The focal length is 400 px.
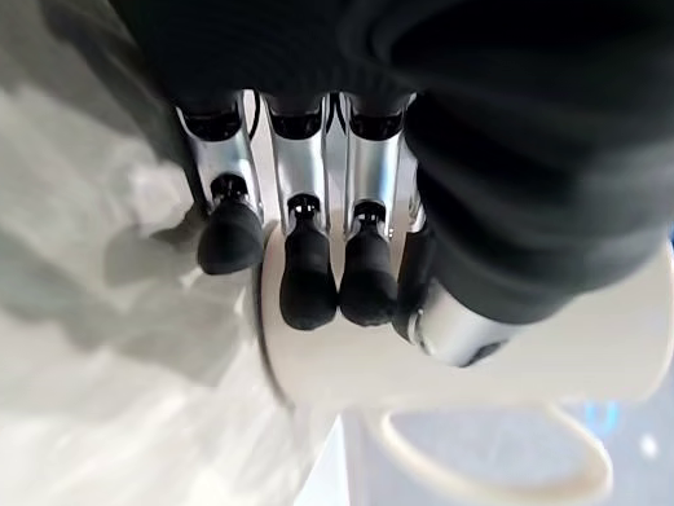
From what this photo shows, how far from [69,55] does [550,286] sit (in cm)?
9.1

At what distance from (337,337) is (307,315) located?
0.104 ft

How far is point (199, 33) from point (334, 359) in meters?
0.111

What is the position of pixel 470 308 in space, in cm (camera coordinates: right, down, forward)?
(3.1, 1.3, 9.2)

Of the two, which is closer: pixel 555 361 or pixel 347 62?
pixel 347 62

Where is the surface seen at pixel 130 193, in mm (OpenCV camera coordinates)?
(-42, -12, 83)

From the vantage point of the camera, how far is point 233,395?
125 millimetres

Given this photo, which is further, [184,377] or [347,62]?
[184,377]

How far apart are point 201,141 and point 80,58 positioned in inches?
1.34

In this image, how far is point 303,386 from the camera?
0.153m

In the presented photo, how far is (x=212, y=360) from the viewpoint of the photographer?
0.377ft

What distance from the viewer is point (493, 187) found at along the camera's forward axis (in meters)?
0.061

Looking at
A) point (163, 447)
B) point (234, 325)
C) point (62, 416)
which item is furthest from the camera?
point (234, 325)

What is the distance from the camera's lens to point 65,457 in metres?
0.066

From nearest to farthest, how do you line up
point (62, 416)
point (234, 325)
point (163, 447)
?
point (62, 416) → point (163, 447) → point (234, 325)

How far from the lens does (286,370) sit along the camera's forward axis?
0.151 metres

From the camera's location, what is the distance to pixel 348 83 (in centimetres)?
7.5

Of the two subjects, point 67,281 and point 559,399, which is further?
point 559,399

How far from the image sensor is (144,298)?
87mm

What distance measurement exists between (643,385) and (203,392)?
0.149 m

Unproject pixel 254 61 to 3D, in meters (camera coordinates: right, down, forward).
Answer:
(-0.015, -0.035, 0.076)

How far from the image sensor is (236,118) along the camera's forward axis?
0.347ft
